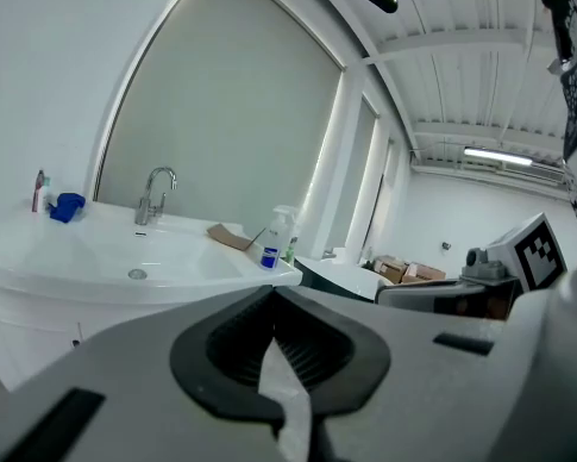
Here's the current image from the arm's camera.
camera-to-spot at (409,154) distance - 3.2 meters
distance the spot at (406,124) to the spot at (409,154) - 1.1 meters
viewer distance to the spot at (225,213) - 1.1 meters
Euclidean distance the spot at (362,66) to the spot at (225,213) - 2.1 meters
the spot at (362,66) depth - 1.4 meters
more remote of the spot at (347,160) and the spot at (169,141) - the spot at (347,160)
